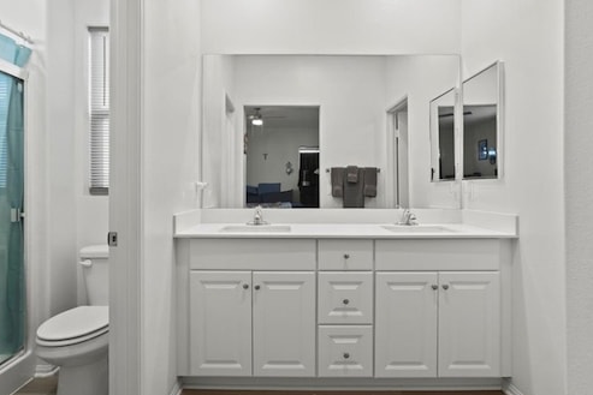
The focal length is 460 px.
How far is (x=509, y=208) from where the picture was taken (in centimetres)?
249

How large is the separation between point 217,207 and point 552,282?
6.36 feet

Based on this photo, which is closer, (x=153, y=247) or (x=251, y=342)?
(x=153, y=247)

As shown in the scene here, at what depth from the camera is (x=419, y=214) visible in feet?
10.2

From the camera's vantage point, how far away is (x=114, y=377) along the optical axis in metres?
1.68

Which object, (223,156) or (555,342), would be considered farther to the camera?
(223,156)

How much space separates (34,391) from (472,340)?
7.62ft

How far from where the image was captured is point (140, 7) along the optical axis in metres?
1.73

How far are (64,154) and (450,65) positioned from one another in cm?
253

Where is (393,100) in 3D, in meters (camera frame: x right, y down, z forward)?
(0.64, -0.64, 3.10)

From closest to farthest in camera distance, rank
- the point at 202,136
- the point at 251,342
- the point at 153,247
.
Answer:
the point at 153,247 < the point at 251,342 < the point at 202,136

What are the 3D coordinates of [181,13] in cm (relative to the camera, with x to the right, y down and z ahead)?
(-62, -99, 246)

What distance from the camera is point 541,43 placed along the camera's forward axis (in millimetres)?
2174

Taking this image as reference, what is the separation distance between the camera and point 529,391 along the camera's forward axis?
2.25 m

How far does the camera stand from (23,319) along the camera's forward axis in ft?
8.08

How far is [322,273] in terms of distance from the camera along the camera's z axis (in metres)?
2.41

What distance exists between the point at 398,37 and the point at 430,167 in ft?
2.95

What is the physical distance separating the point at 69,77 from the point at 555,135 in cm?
264

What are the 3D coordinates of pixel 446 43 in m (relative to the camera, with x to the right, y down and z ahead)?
(1.00, -1.03, 3.16)

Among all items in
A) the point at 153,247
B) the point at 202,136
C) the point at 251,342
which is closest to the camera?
the point at 153,247

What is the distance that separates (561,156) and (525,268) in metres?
0.61

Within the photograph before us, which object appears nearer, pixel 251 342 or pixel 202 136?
pixel 251 342

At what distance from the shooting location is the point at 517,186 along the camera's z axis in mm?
2399
